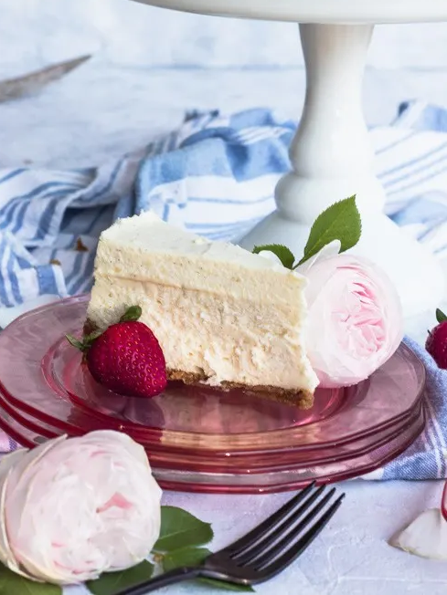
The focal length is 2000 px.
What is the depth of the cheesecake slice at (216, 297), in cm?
87.4
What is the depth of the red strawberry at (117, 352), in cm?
85.6
